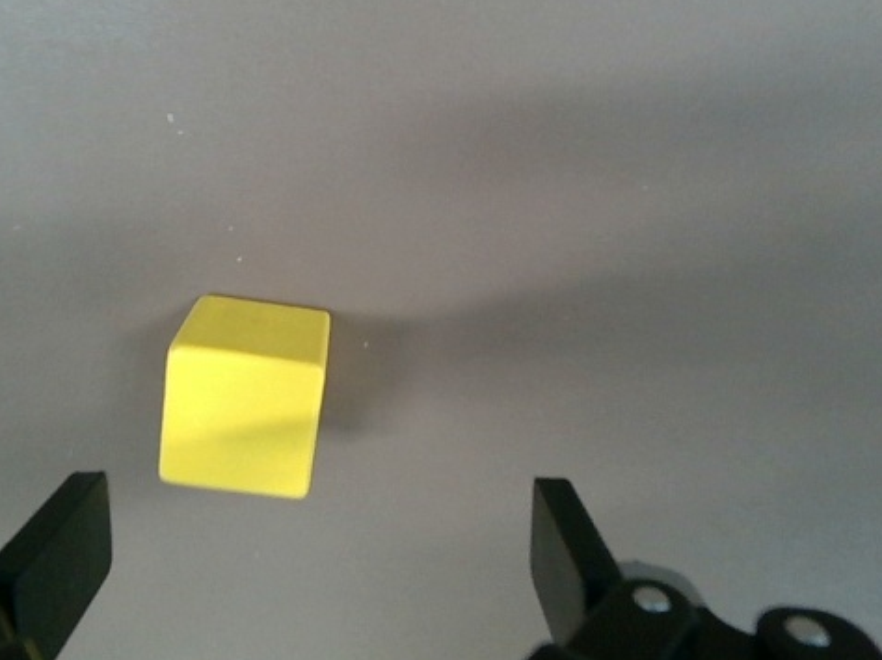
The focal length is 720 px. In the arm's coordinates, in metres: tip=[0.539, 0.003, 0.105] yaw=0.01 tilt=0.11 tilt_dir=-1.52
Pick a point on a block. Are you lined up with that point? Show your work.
Block: pixel (244, 387)
Where the gripper would land: (342, 320)
Error right in the picture ≈ -0.029 m
Error up in the picture ≈ -0.005 m
Picture right, in the arm's axes = (cos(yaw), sin(yaw)) = (cos(0.01), sin(0.01)) = (1.000, 0.010)
Picture up, in the arm's axes = (-sin(yaw), cos(yaw)) = (-0.010, 1.000)
Move = error right × picture right + error up × picture up = -0.029 × (1.000, 0.010) + (-0.005) × (-0.010, 1.000) = (-0.029, -0.005) m
New position = tip + move = (0.539, 0.003) + (-0.029, -0.005) = (0.510, -0.002) m
Length of the move = √((-0.029)² + (-0.005)²) = 0.029 m
Lined up (within 0.02 m)? 0.029 ≥ 0.02, so no
